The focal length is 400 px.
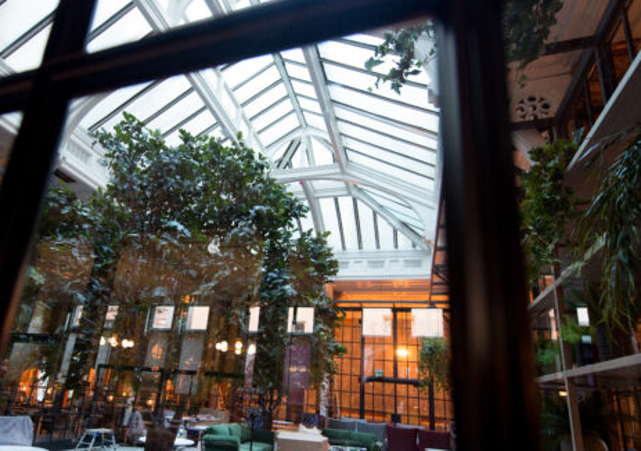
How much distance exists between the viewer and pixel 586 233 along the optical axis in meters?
1.50

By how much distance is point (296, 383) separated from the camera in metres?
2.61

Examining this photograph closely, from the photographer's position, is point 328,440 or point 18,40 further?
point 328,440

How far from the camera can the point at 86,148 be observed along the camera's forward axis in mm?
2826

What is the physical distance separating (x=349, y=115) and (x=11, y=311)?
26.4 feet

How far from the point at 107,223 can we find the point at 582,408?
280 centimetres

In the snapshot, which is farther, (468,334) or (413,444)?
(413,444)

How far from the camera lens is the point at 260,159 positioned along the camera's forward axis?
320cm

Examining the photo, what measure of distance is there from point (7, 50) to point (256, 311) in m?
3.68

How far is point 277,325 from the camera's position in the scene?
2483mm

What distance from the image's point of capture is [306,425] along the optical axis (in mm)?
3029

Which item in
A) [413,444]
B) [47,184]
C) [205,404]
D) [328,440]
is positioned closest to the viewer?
[47,184]

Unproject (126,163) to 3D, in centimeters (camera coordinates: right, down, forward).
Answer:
(-131, -41, 288)

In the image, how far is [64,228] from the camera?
91.7 inches

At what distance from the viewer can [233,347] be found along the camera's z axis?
2.33 m

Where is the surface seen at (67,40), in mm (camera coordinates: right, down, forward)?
(-423, -309, 724)

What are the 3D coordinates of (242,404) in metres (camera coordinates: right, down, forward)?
(-0.44, 1.03, 2.29)

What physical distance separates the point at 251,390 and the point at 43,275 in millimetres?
1234

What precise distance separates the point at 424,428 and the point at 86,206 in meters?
7.62

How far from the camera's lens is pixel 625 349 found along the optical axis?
1.55 m

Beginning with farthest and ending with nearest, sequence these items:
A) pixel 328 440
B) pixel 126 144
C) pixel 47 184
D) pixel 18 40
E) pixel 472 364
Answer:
pixel 328 440 → pixel 18 40 → pixel 126 144 → pixel 47 184 → pixel 472 364

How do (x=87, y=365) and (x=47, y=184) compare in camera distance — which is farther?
(x=87, y=365)

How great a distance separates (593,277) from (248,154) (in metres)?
2.31
